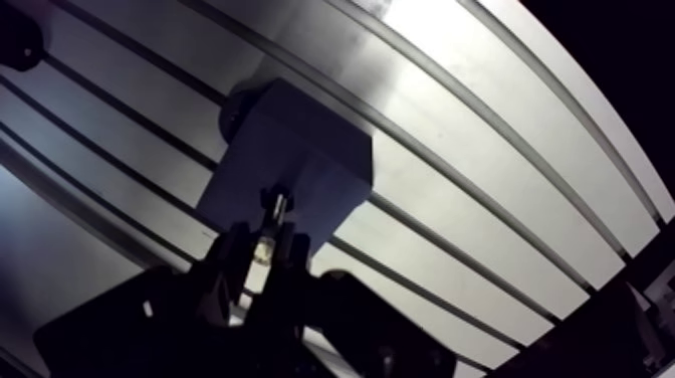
Operator: If you measured from the camera, would the point at [80, 247] or the point at [461, 117] be closer?
Robot: the point at [461, 117]
Operator: How far away does the point at [452, 71] sit from the point where this was shot?
Robot: around 23.1 cm
Operator: How far is the point at [417, 204] from where the picture was taken?
Robot: around 28.3 cm
